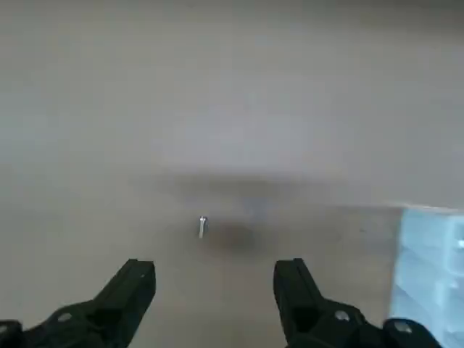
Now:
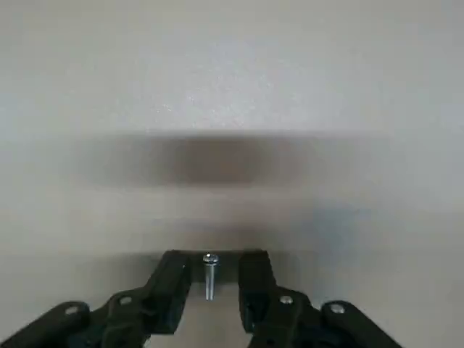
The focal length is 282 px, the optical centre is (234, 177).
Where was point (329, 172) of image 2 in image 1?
[254, 183]
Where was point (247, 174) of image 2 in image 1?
[220, 181]
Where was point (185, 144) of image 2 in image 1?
[195, 167]
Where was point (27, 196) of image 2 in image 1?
[126, 185]
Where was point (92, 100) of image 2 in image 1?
[158, 147]
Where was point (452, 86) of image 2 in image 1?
[306, 151]
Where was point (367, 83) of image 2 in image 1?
[271, 147]
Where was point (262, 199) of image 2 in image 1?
[226, 192]
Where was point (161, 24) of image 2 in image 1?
[189, 119]
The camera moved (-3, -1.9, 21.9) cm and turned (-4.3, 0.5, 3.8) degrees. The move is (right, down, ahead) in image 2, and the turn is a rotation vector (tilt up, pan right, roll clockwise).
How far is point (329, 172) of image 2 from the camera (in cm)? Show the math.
In image 1: (254, 183)
Lens distortion: small
Without the rotation = (254, 183) rotated by (4.3, -0.5, -3.8) degrees = (251, 161)
Disparity in x = 251 - 329 = -78 px
Pixels from centre = 251 - 234 = 17 px
Depth = (focal length × move right - pixels from centre × move ahead) / disparity = (282 × (-3) - 17 × 21.9) / (-78) = (-846 - 372.3) / (-78) = -1218.3 / (-78) = 15.6 cm
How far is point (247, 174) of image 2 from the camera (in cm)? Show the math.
In image 1: (220, 181)
Lens distortion: small
Without the rotation = (220, 181) rotated by (4.3, -0.5, -3.8) degrees = (217, 161)
Disparity in x = 217 - 247 = -30 px
Pixels from centre = 217 - 234 = -17 px
Depth = (focal length × move right - pixels from centre × move ahead) / disparity = (282 × (-3) - (-17) × 21.9) / (-30) = (-846 - (-372.3)) / (-30) = -473.7 / (-30) = 15.8 cm
